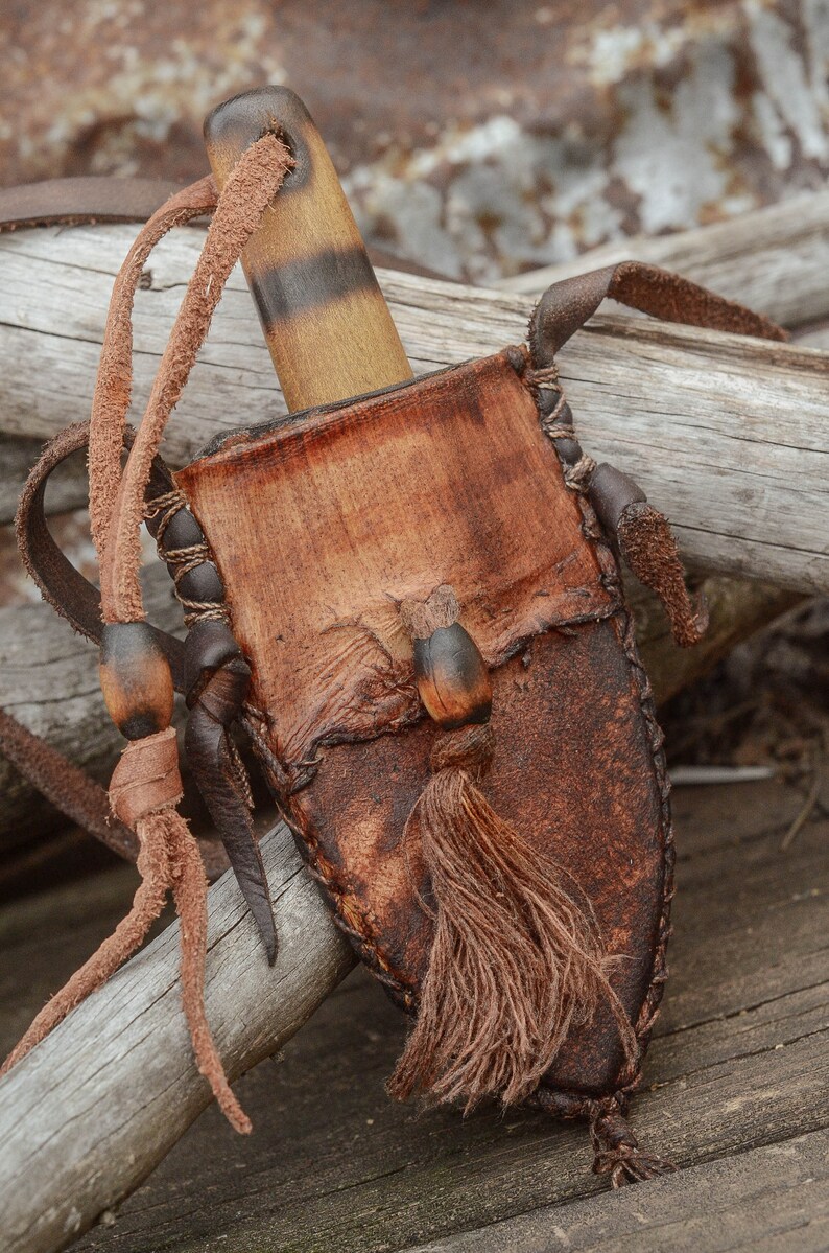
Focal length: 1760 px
Need to know the nearer one: the point at (x=803, y=552) or the leather tassel at (x=488, y=907).

Closer: the leather tassel at (x=488, y=907)

Need to know the nearer one: the point at (x=54, y=223) or the wooden toggle bead at (x=136, y=679).

Closer: the wooden toggle bead at (x=136, y=679)

Work out how far the leather sheath at (x=358, y=688) is from the camera's viewpoint. Round it.

15 inches from the camera.

Estimate the camera's range to the point at (x=317, y=673). Round it.

15 inches or so.

Say the depth of the point at (x=289, y=339). Round it.

I'd say 16 inches.

